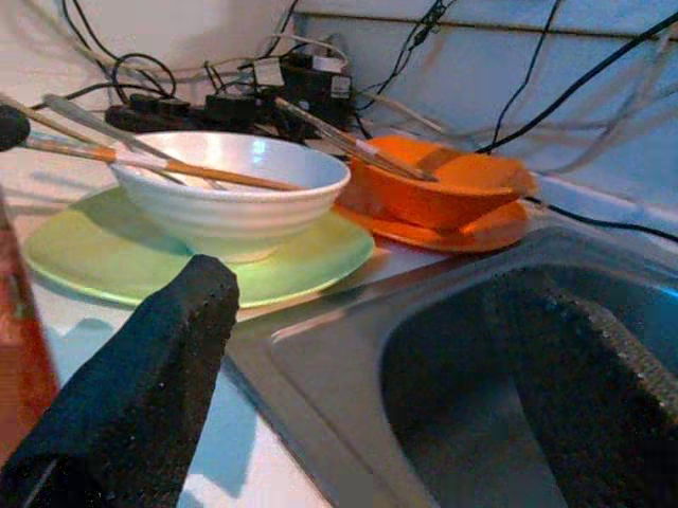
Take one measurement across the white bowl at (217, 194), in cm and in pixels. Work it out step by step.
Real span: about 12.3 cm
Edge pixels: (118, 180), (325, 211)
Span in the image = sqrt((325 - 118)^2 + (211 - 180)^2) = 209 px
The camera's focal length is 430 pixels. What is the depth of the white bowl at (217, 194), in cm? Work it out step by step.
Depth = focal length * real span / span in the image = 430 * 12.3 / 209 = 25.3 cm
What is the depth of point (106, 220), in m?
0.31
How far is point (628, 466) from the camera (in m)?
0.06
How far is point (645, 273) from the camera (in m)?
0.39
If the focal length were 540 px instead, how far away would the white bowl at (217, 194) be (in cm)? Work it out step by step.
Depth = focal length * real span / span in the image = 540 * 12.3 / 209 = 31.8 cm
